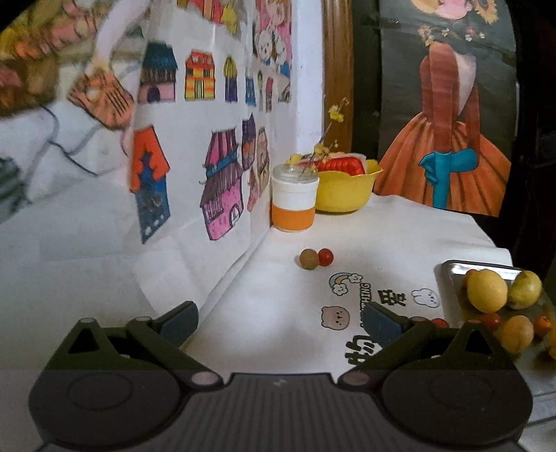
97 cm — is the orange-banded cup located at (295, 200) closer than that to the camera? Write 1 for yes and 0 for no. 1
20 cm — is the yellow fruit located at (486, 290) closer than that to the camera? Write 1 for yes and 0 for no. 0
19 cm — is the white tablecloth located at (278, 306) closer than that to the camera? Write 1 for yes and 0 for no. 0
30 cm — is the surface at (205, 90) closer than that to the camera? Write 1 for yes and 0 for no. 1
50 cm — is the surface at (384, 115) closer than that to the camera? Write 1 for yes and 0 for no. 0
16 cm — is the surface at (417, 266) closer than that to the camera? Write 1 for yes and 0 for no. 0
